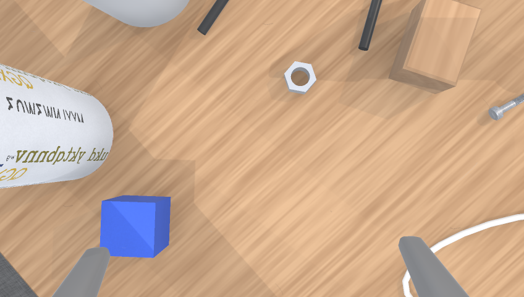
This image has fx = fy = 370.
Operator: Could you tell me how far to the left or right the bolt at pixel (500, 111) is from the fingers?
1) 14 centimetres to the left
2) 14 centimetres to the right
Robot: 2)
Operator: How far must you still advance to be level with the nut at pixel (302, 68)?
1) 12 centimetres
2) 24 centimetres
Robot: 1)
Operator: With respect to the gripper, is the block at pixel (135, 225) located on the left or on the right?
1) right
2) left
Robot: 2)
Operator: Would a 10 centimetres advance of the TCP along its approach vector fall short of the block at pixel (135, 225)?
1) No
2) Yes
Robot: 1)
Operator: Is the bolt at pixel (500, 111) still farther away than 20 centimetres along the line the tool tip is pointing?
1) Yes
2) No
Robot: 2)
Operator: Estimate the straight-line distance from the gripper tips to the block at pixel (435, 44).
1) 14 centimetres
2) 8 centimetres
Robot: 1)
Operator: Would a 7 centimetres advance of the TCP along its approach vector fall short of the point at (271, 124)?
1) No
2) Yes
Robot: 2)
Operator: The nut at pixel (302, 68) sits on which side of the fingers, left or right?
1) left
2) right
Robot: 2)
